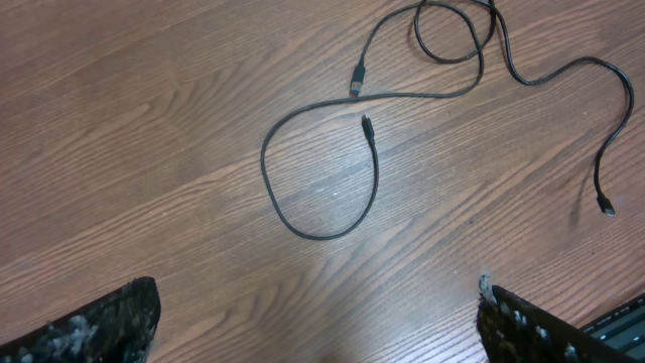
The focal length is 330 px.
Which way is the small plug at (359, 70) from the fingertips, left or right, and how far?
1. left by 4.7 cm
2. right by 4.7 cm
2
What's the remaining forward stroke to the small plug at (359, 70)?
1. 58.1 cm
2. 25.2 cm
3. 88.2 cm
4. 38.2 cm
4
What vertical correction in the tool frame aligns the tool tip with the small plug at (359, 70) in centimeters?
up by 1.4 cm
